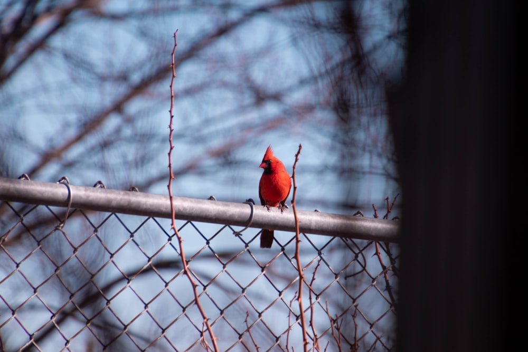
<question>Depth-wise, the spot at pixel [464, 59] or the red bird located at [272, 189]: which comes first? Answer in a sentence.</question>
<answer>Looking at the spot at pixel [464, 59] and the red bird located at [272, 189], what sits nearer the lens is the spot at pixel [464, 59].</answer>
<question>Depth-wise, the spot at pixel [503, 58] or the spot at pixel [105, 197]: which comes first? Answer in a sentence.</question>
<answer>Looking at the spot at pixel [503, 58] and the spot at pixel [105, 197], what sits nearer the lens is the spot at pixel [503, 58].</answer>
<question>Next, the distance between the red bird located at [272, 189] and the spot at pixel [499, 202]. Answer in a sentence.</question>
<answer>A straight line from the red bird located at [272, 189] to the spot at pixel [499, 202] would be 37.7 inches long.</answer>
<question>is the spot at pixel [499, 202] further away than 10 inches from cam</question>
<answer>Yes.</answer>
